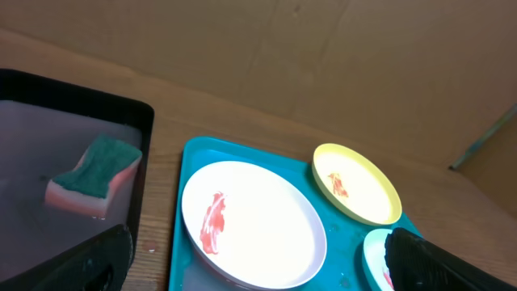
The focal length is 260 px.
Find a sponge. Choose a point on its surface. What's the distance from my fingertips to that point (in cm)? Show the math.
Where the fingertips would meet: pixel (256, 239), depth ≈ 9.5 cm
Sponge: pixel (81, 190), depth ≈ 23.7 cm
Ahead = object depth - fingertip depth = 23.7 - 9.5 = 14.2 cm
Right of the fingertips ≈ -16.1 cm
Down from the fingertips ≈ 0.7 cm
Total distance = √(ahead² + right² + down²) = √(14.2² + (-16.1)² + 0.7²) = 21.5 cm
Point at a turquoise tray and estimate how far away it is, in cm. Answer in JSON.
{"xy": [207, 150], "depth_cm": 41.5}
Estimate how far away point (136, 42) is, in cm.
52.4
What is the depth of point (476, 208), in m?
0.722
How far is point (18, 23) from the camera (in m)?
0.471
